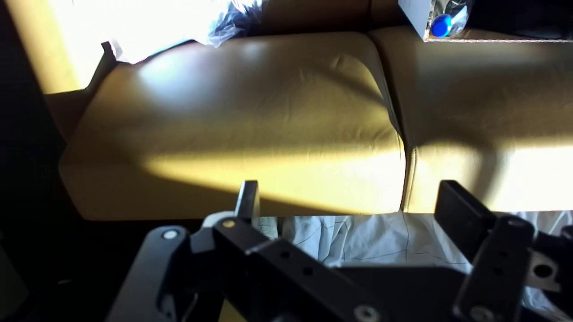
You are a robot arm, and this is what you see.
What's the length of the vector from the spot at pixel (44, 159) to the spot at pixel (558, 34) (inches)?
69.2 in

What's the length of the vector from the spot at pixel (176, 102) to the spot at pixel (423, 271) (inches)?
22.8 in

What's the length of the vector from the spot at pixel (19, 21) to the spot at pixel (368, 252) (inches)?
34.1 in

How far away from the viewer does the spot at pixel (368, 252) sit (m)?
0.815 m

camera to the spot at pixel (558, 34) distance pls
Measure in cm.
54.7 cm

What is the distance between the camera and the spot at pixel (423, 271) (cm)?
9.6 cm

